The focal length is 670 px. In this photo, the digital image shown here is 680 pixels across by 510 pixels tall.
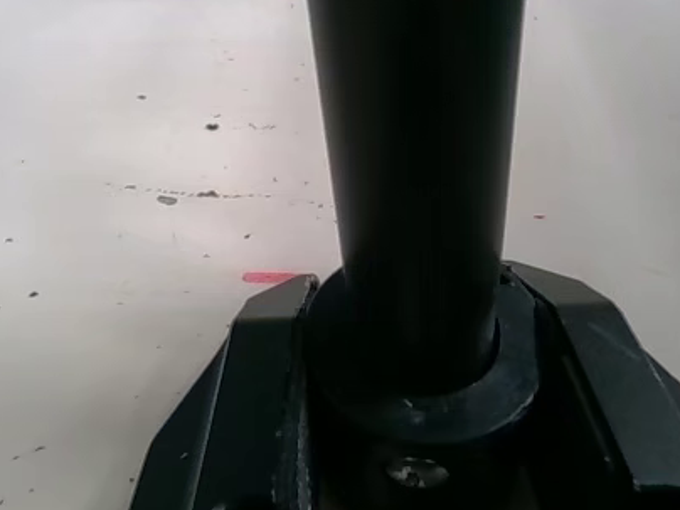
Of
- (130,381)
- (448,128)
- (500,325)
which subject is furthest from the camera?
(130,381)

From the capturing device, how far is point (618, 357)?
0.07 metres

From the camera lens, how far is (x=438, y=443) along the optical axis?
67mm

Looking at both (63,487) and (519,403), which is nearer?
(519,403)

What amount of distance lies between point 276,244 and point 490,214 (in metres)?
0.06

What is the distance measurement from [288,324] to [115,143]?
0.267ft

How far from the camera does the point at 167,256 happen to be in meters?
0.12

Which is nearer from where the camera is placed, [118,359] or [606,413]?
[606,413]

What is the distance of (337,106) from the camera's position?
5.7 centimetres

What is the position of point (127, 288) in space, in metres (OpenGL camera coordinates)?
(-0.036, -0.006, -0.113)

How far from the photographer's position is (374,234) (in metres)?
0.06

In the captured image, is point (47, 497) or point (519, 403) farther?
point (47, 497)

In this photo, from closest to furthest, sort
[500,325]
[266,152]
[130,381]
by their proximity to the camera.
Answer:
[500,325] < [130,381] < [266,152]

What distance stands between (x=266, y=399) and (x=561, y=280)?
4.0cm

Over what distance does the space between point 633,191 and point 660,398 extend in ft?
0.24

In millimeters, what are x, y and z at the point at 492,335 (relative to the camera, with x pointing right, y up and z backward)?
(17, -9, -72)

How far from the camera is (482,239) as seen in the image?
0.06 m

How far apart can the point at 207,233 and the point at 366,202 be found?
0.07 metres

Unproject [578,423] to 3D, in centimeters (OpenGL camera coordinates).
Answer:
(2.4, -1.7, -6.6)

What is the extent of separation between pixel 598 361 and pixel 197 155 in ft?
0.30

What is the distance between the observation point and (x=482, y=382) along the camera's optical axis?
7.2 centimetres

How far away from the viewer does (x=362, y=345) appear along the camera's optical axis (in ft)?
0.24

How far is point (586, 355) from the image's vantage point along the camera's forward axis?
0.07 m
